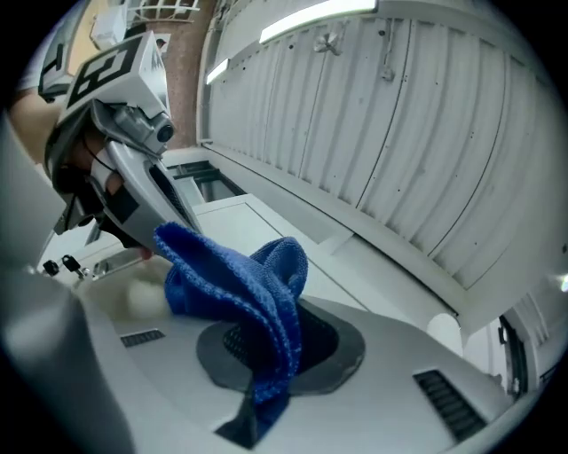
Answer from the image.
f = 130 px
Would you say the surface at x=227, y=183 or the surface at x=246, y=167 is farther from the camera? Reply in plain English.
In terms of distance to the camera, between the surface at x=227, y=183 and the surface at x=246, y=167 the larger belongs to the surface at x=227, y=183.
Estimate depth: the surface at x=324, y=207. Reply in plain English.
The depth at the surface at x=324, y=207 is 44.7 in.
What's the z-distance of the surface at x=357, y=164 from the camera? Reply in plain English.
The surface at x=357, y=164 is at a depth of 38.2 in.
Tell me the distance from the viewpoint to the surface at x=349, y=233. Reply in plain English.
In camera coordinates, the surface at x=349, y=233 has a depth of 38.2 in.
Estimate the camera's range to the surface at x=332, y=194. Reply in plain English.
The surface at x=332, y=194 sits 49.1 in from the camera.
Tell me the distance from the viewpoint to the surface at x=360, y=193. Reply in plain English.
In camera coordinates, the surface at x=360, y=193 has a depth of 40.7 in.
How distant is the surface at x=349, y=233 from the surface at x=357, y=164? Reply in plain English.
Between the surface at x=357, y=164 and the surface at x=349, y=233, the distance is 22.7 in.
